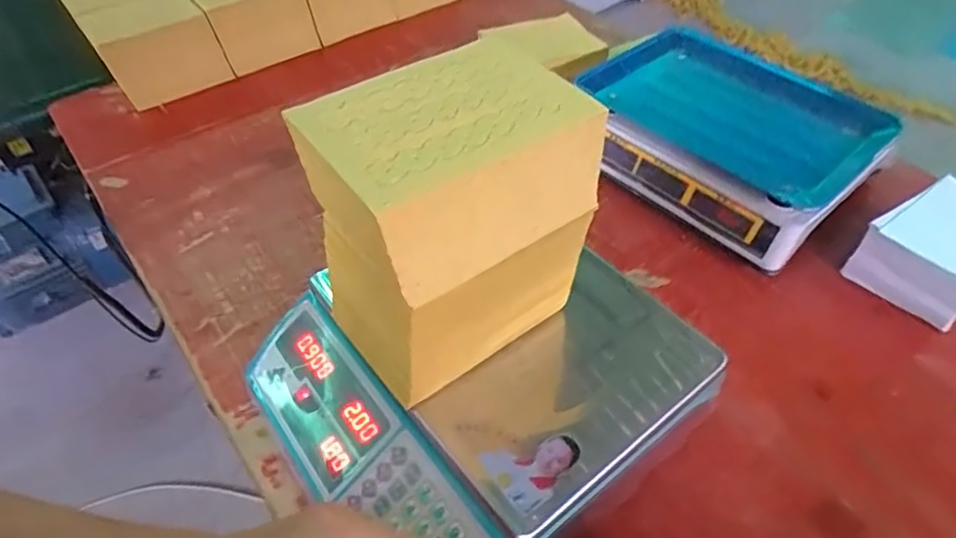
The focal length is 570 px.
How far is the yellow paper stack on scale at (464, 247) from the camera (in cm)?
41.3
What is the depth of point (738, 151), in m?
0.686
